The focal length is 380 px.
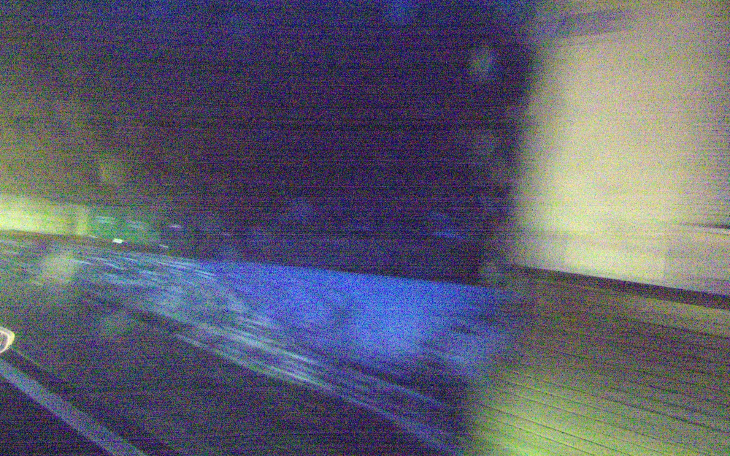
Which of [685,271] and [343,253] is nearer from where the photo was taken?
[685,271]

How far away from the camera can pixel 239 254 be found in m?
13.1

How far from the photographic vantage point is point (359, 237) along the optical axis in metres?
13.5

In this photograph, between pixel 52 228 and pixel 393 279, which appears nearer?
pixel 393 279

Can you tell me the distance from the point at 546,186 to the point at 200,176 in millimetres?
13029

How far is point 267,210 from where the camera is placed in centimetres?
1447

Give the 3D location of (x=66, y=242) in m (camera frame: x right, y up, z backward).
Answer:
(-9.81, -0.14, -12.25)

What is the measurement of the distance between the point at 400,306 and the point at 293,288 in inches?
98.5

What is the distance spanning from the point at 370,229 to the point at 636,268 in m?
10.9

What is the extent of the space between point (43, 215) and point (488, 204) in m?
15.6

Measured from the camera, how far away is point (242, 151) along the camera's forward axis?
1767cm

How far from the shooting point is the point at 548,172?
342cm

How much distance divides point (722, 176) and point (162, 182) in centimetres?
1612

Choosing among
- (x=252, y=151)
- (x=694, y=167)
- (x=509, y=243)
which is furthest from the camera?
(x=252, y=151)

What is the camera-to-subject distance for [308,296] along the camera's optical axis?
789cm

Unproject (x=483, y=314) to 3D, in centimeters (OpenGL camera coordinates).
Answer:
(241, -152, -776)

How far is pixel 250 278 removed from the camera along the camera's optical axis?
9.47 meters

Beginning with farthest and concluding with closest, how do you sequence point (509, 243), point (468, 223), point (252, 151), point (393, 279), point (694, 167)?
1. point (252, 151)
2. point (468, 223)
3. point (509, 243)
4. point (393, 279)
5. point (694, 167)

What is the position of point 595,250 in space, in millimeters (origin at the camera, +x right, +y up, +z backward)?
(1969, -105, -3232)

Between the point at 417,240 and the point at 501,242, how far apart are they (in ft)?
9.68

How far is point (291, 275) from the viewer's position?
10675 millimetres

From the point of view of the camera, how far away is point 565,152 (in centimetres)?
336
